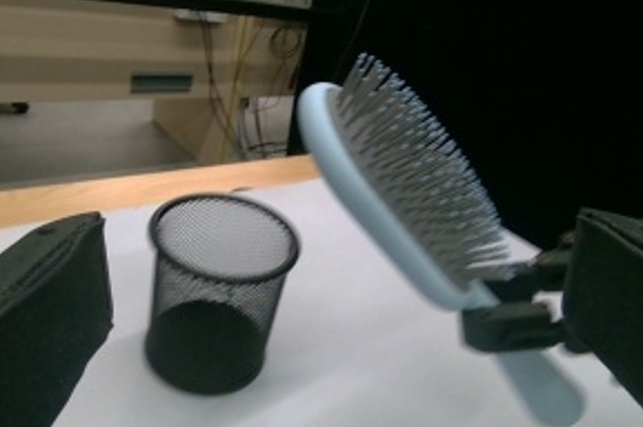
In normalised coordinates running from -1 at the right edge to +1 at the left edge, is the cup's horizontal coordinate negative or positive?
positive
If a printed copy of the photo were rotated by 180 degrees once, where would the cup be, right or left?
right
